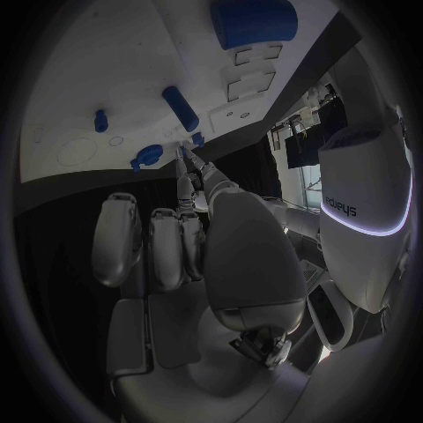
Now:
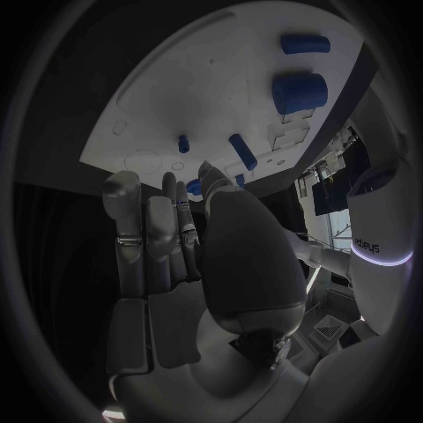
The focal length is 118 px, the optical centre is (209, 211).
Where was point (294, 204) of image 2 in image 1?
[268, 157]
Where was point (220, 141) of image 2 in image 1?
[152, 99]
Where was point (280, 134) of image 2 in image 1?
[235, 79]
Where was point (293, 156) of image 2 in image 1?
[259, 107]
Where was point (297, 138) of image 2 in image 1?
[260, 85]
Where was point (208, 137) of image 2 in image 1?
[132, 100]
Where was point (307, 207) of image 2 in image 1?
[281, 160]
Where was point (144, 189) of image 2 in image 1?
[92, 175]
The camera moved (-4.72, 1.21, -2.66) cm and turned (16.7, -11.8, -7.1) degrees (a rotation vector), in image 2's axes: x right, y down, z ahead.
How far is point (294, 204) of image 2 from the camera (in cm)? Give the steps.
Same point in image 1: (268, 157)
Lens distortion: too large to triangulate
Estimated depth ≈ 186.5 cm
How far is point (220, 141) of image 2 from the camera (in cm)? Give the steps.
Same point in image 1: (152, 99)
Lens distortion: too large to triangulate
Estimated depth ≈ 16.6 cm
